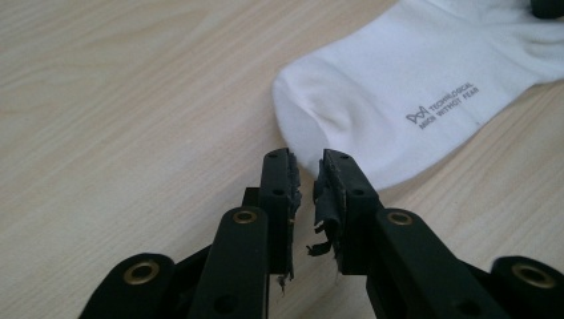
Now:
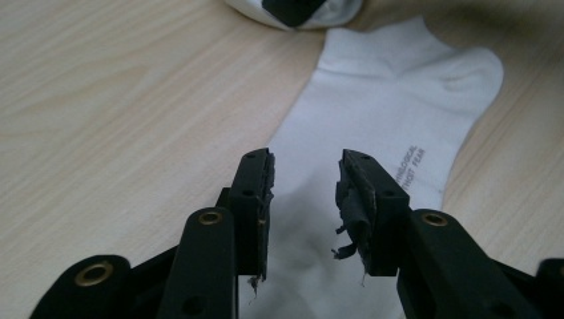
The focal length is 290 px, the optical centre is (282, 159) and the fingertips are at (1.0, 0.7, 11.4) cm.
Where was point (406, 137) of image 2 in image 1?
[467, 74]
